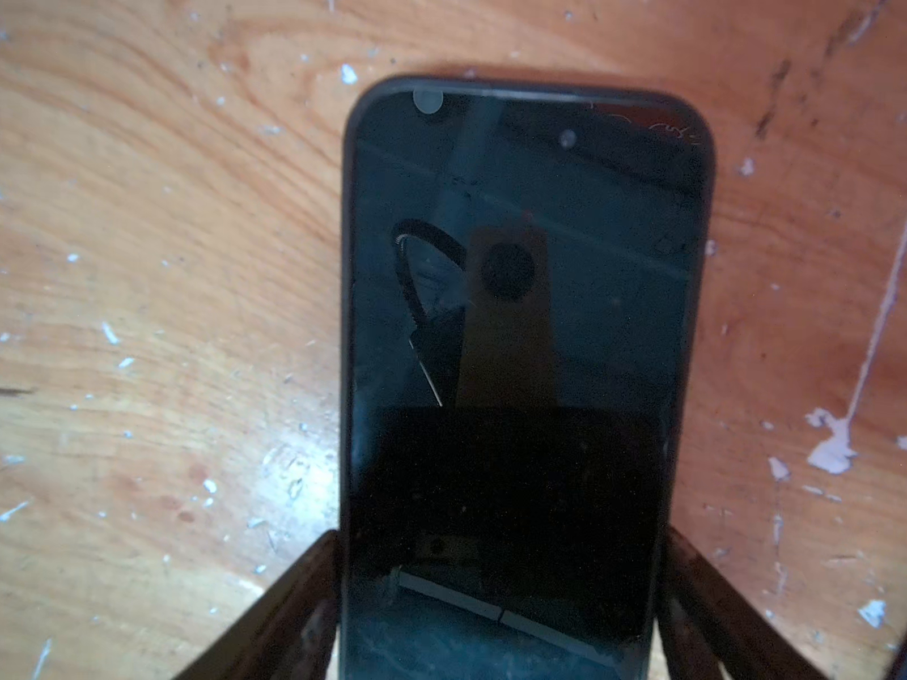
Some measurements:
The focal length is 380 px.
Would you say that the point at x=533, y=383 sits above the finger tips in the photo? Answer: yep
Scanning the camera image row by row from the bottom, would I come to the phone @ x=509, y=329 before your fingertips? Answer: nope
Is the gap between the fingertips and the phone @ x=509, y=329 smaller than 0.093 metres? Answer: yep
